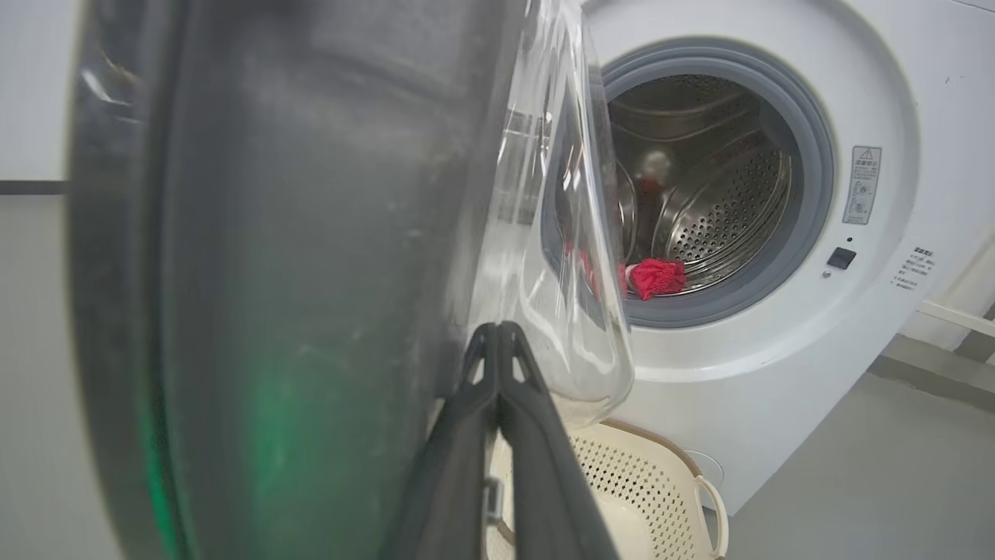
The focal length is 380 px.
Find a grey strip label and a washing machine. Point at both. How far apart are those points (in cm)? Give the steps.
Grey strip label: at (865, 172), depth ≈ 36.6 cm
Washing machine: at (799, 110), depth ≈ 36.1 cm
Offset in the image plane ≈ 9.4 cm
Depth offset = 36.6 − 36.1 = 0.5 cm
Distance = √(offset in the image plane² + depth offset²) = √(9.4² + 0.5²) = 9.4 cm
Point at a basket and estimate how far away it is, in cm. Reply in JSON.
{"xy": [647, 483], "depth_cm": 57.6}
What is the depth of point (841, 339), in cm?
42.6
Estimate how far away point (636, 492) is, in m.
0.587
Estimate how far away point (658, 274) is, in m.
0.539
